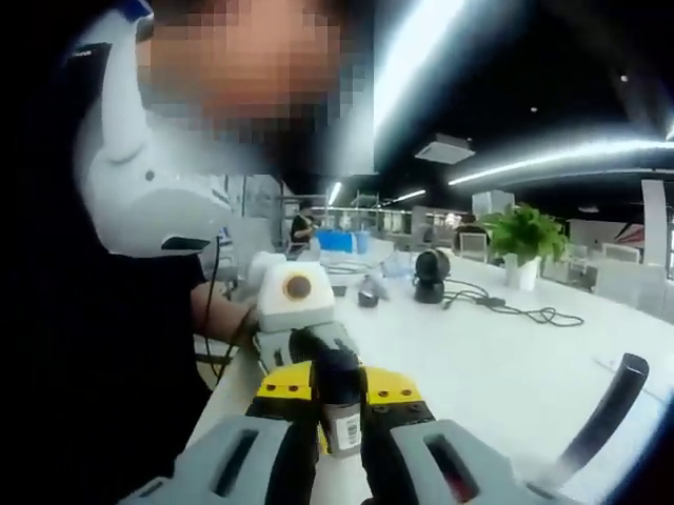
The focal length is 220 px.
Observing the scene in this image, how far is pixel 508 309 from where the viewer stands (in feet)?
1.49

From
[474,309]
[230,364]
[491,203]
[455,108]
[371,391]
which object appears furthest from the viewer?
[491,203]

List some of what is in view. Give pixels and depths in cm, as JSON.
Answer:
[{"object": "pale label", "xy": [342, 429], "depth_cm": 8.9}]

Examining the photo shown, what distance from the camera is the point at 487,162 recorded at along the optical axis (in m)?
3.51

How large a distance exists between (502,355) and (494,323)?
0.452 feet

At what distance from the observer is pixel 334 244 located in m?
1.46

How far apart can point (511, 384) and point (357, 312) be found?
34.5cm

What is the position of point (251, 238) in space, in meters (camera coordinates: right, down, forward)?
(-0.598, -0.126, 1.298)

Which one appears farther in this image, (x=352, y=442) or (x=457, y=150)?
(x=457, y=150)

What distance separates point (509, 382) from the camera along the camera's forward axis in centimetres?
20.3

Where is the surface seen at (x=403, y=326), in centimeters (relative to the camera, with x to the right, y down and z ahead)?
(11.0, 13.3, 41.1)

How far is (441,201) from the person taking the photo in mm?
4956

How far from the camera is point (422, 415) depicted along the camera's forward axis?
61 mm

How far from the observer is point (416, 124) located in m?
2.93

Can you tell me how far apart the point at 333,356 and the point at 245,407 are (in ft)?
0.55

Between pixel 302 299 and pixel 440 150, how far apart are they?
4.08 meters

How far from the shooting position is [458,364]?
0.882 feet

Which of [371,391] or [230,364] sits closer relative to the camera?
[371,391]
